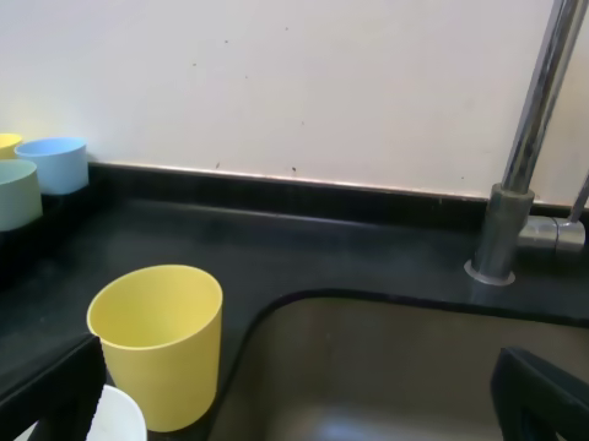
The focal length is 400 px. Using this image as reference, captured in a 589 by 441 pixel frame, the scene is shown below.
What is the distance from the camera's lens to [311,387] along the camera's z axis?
38.2 centimetres

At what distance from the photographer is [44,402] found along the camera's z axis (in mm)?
75

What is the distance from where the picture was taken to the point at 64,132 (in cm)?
53.5

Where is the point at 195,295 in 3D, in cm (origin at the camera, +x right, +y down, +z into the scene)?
(-6.6, 5.0, 27.0)

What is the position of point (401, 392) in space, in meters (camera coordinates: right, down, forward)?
(0.109, 0.174, 0.400)

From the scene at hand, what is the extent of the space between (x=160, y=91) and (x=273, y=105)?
139 millimetres

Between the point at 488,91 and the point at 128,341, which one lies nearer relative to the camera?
the point at 128,341

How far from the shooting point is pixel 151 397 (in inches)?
9.04

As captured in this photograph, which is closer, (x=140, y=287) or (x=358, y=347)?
(x=140, y=287)

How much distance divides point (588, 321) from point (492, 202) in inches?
5.39

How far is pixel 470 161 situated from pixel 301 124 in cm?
20.2

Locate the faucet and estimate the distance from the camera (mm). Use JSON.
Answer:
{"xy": [525, 161], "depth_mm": 362}

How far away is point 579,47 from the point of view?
1.304 ft

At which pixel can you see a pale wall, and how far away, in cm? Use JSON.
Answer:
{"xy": [281, 74], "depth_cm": 45.4}

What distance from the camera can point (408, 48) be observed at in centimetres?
42.1

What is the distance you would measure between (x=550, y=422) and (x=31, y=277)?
446mm

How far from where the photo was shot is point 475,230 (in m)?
0.482

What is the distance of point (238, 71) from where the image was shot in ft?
1.510

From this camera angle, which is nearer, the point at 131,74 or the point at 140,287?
the point at 140,287
